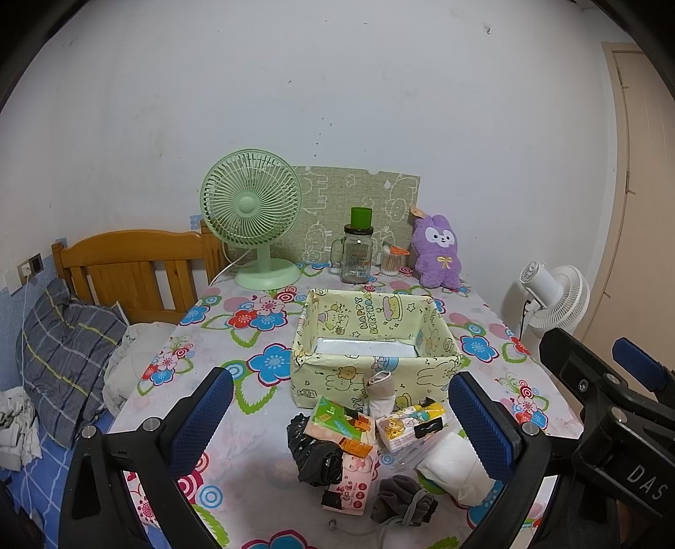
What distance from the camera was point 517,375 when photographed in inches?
14.26

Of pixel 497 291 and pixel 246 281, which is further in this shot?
pixel 497 291

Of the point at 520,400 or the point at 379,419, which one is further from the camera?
the point at 520,400

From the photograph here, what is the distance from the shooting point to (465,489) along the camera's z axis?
0.182 m

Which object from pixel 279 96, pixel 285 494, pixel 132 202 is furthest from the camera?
pixel 132 202

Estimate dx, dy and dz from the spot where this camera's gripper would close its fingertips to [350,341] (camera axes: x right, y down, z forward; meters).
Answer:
(0.017, 0.042, 0.291)

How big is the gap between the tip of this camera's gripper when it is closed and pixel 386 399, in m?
0.167

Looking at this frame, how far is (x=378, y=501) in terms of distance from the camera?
0.181 meters

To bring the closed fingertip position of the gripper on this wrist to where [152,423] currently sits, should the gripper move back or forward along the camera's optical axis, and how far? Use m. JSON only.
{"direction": "back", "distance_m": 0.070}

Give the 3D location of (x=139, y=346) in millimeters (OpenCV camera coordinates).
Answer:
(-483, 125, 480)

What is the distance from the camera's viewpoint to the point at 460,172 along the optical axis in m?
0.658

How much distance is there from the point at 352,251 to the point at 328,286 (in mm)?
103

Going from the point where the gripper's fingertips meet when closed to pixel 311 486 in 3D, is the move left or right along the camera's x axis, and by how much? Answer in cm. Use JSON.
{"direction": "left", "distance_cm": 3.0}

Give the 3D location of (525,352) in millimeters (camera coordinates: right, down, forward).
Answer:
(372, 117, 418)

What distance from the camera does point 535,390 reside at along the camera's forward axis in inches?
12.83

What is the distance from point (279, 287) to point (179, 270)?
0.390m

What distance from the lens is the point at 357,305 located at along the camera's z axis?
0.399 metres

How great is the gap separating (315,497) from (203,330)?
357mm

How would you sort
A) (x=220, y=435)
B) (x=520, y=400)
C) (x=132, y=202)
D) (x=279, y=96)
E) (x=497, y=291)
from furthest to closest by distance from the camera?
1. (x=497, y=291)
2. (x=132, y=202)
3. (x=279, y=96)
4. (x=520, y=400)
5. (x=220, y=435)

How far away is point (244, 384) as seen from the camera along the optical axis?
1.108 feet

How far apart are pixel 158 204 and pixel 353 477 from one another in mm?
860

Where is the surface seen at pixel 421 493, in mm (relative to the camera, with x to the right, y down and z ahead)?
(75, 183, 180)

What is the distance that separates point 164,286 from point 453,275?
3.018 ft

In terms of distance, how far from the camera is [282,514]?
0.181 metres

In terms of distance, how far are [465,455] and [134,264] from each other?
1008mm

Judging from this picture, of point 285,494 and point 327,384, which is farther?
point 327,384

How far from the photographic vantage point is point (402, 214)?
2.354ft
